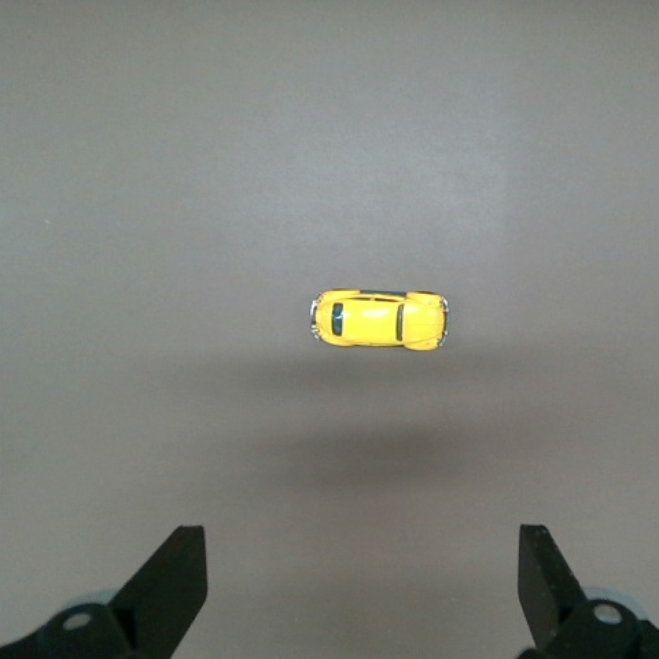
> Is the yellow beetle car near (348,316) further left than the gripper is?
Yes.
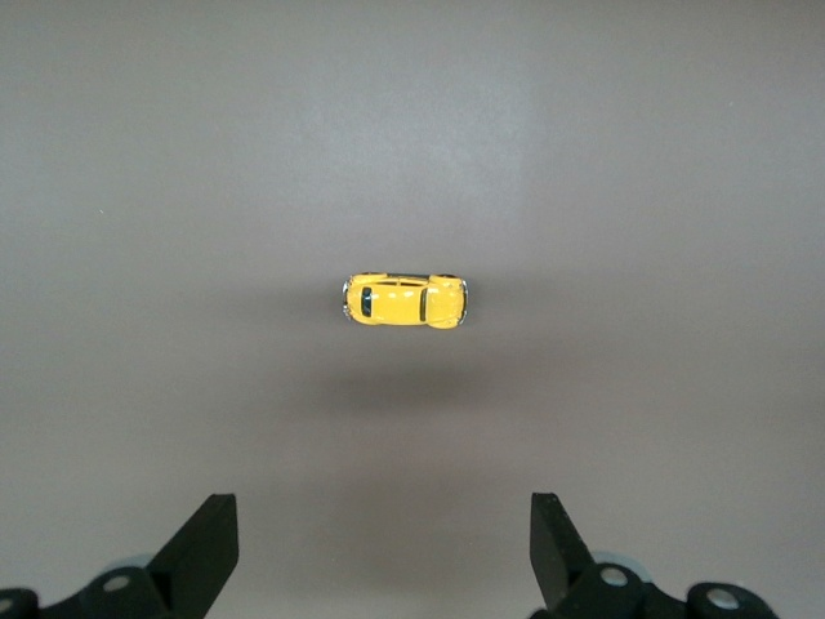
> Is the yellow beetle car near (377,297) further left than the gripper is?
Yes.
